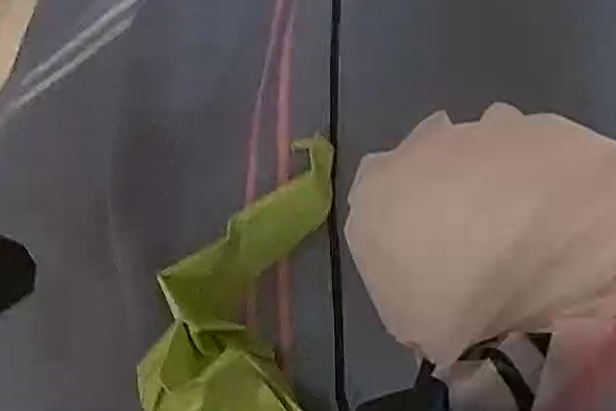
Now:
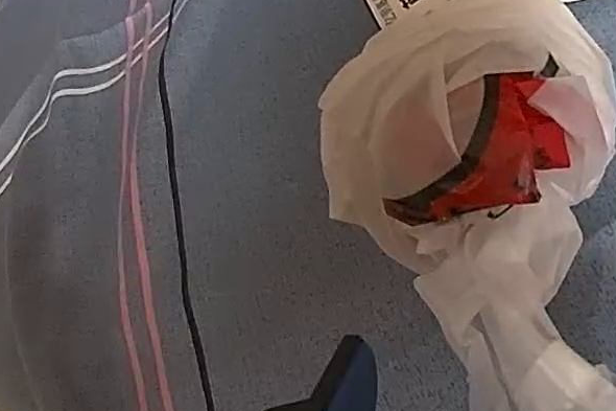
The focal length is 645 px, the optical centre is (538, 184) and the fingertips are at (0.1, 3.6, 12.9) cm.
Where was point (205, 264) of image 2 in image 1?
[359, 159]
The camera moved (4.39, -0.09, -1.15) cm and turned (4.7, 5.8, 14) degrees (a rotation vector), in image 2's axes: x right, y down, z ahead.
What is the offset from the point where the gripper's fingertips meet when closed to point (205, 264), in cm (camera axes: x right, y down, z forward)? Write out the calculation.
In image 1: (359, 159)
Lens distortion: too large to triangulate
Depth by eye ≈ 20.7 cm
Right of the camera ≈ -11.9 cm
Down from the camera ≈ 2.9 cm
From the fingertips = (right, down, depth) − fingertips = (-11.9, 2.9, 20.7) − (0.1, 3.6, 12.9) = (-12.0, -0.7, 7.8) cm
Between the fingers? no
